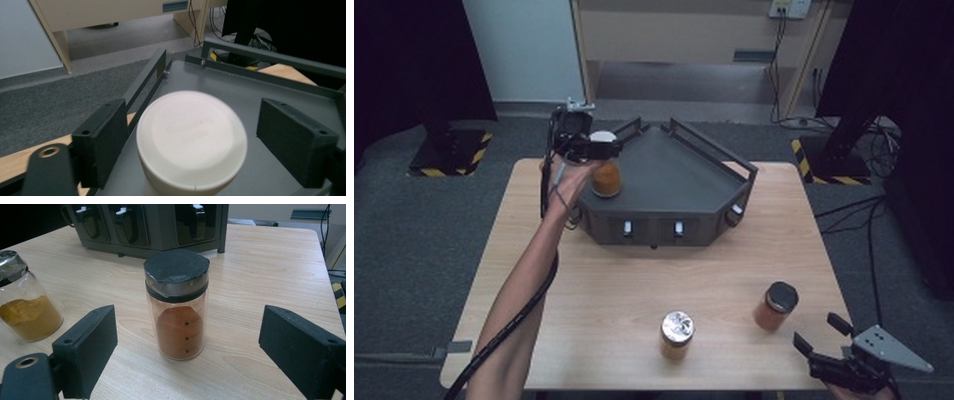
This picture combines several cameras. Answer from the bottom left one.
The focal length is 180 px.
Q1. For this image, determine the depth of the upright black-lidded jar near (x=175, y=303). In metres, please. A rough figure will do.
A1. 0.16 meters

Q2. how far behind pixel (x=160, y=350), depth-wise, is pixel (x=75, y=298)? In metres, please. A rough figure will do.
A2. 0.11 meters

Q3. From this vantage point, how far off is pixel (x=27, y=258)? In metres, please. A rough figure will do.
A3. 0.50 meters

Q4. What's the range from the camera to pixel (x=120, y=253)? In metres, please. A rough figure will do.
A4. 0.45 meters

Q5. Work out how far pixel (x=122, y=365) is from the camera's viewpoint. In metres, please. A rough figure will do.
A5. 0.22 meters

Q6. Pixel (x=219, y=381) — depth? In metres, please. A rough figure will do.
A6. 0.19 meters

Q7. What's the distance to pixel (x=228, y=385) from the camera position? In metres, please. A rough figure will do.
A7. 0.19 meters

